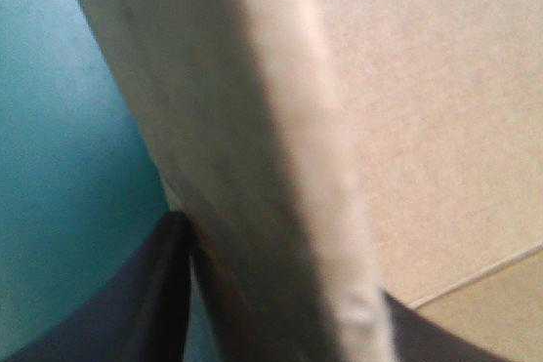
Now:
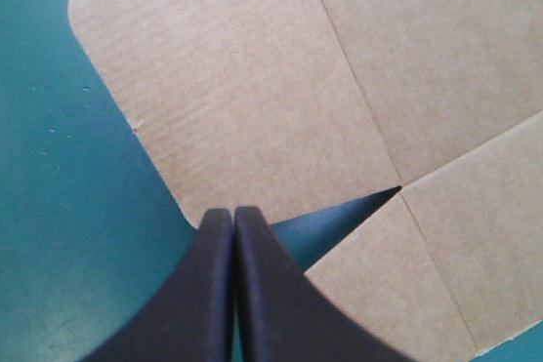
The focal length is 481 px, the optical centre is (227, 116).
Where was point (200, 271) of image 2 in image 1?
on the gripper
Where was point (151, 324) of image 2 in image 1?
on the gripper
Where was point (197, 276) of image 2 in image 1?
on the gripper
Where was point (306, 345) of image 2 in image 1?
on the gripper
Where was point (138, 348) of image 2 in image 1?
on the gripper
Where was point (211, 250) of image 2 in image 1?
on the gripper
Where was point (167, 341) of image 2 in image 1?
on the gripper
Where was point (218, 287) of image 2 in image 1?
on the gripper
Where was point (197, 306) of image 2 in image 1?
on the gripper
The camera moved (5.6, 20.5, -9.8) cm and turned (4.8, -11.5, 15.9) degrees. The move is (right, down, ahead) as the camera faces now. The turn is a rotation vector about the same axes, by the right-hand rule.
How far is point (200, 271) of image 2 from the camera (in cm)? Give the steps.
In image 1: it moves with the camera, so can't triangulate
Estimated depth ~ 8.6 cm
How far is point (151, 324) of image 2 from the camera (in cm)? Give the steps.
In image 1: it moves with the camera, so can't triangulate
Estimated depth ~ 7.0 cm
